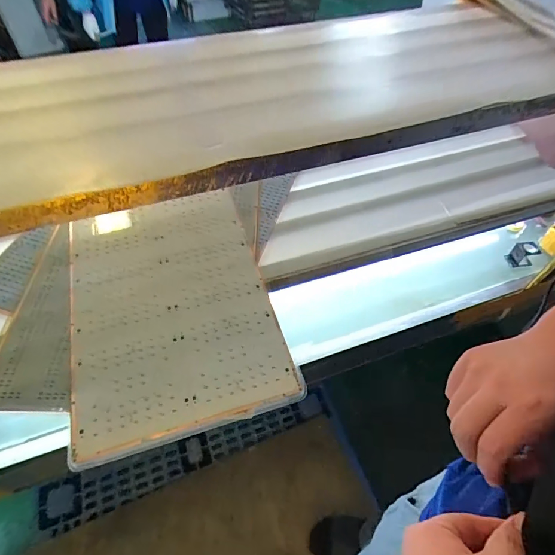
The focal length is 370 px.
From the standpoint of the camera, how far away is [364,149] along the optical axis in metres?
0.395

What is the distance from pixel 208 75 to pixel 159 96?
0.235 feet

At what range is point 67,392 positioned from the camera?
1.353ft

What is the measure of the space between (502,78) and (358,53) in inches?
7.69

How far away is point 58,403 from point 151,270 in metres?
0.191

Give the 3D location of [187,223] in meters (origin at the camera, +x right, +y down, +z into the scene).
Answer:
(-0.135, -0.080, 0.559)

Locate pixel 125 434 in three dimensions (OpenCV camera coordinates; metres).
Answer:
(-0.158, 0.164, 0.389)

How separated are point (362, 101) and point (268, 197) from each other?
20.1 cm

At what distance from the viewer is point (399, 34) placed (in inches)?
22.50

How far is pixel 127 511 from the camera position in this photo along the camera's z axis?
1.041 m

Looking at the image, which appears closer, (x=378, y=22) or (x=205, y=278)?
(x=205, y=278)

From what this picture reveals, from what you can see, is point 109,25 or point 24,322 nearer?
point 24,322

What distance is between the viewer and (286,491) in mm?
1130

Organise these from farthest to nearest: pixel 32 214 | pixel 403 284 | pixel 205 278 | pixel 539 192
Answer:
pixel 403 284 → pixel 539 192 → pixel 205 278 → pixel 32 214

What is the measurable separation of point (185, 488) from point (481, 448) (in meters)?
1.021

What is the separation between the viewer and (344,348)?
0.784m

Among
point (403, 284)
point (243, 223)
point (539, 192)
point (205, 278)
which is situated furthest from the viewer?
point (403, 284)

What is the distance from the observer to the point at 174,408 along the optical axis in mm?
408

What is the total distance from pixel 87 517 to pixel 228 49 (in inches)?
48.81

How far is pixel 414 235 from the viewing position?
1.918 feet

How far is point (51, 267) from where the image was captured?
0.506 m

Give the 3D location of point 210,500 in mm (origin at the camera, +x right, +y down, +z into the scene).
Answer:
(-194, 641, 1074)

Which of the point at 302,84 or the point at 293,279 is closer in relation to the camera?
the point at 302,84
